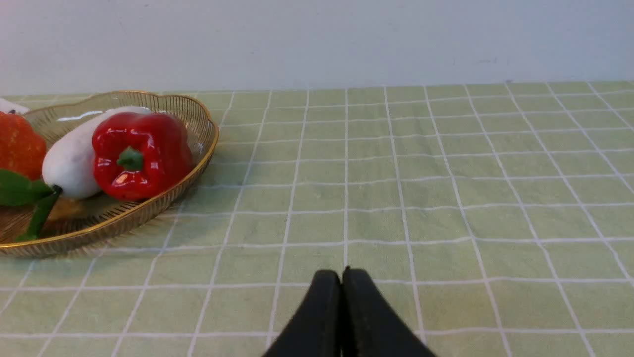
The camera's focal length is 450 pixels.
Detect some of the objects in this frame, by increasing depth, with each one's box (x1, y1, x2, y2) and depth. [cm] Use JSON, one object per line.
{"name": "red bell pepper", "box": [92, 113, 193, 201], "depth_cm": 35.3}
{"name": "white eggplant", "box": [42, 106, 152, 199], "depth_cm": 36.5}
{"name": "orange-red vegetable", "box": [0, 112, 47, 180], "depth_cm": 39.2}

